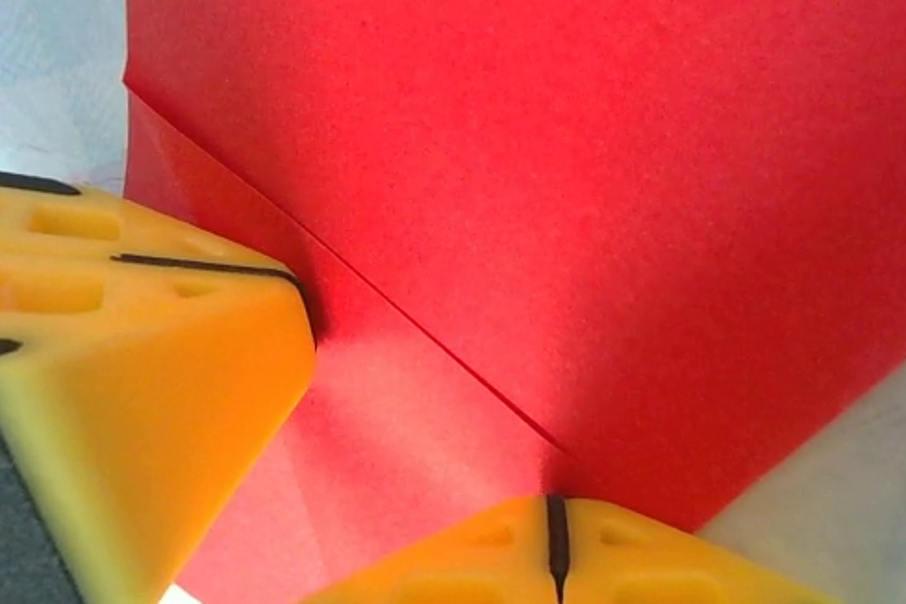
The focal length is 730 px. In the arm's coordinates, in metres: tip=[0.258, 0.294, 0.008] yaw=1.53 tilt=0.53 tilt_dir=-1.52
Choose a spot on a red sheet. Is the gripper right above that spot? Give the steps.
Red sheet: at (664, 115)
Spot straight below the gripper: (566, 530)
Gap right in the picture ≈ 0.011 m
Gap up in the picture ≈ 0.056 m
Picture right, in the arm's axes = (cos(yaw), sin(yaw)) = (cos(1.53), sin(1.53)) = (0.041, 0.999)
Picture up, in the arm's axes = (-sin(yaw), cos(yaw)) = (-0.999, 0.041)
Move = gap right * picture right + gap up * picture up = 0.011 * (0.041, 0.999) + 0.056 * (-0.999, 0.041) = (-0.055, 0.013) m
New position = tip + move = (0.258, 0.294) + (-0.055, 0.013) = (0.203, 0.307) m
Length of the move = sqrt((-0.055)^2 + 0.013^2) = 0.057 m
Lined up (within 0.02 m)? 0.057 >= 0.02, so no
